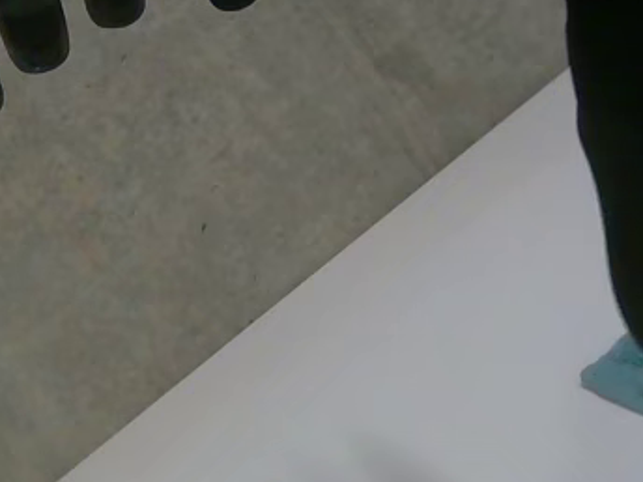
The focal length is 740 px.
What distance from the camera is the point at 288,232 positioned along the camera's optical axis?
690 mm

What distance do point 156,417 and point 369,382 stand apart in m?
0.261

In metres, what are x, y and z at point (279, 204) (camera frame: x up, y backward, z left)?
(0.033, -0.684, 0.040)

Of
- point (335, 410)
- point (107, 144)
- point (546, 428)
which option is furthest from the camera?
point (107, 144)

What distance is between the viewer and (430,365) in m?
0.423

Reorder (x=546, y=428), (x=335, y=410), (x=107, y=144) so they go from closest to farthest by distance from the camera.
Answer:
(x=546, y=428)
(x=335, y=410)
(x=107, y=144)

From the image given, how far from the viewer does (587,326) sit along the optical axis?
368 mm

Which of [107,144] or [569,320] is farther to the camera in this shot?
[107,144]

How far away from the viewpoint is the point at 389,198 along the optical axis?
0.712 m

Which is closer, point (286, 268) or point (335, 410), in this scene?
point (335, 410)

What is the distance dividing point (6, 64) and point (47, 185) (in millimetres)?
107

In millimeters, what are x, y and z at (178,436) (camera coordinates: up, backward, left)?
(-154, -563, 113)

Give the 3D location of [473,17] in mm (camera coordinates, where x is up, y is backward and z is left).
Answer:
(210, -718, -142)

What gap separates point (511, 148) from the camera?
64.8cm

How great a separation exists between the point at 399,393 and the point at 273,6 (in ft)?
1.296

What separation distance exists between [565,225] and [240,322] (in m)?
0.324

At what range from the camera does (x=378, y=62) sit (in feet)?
2.285

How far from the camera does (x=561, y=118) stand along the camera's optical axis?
0.633 m

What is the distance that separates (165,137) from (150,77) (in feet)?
0.174

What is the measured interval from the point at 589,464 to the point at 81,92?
0.507 metres

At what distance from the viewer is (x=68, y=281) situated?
639 mm

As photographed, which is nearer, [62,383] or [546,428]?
[546,428]

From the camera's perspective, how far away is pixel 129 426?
0.655 m
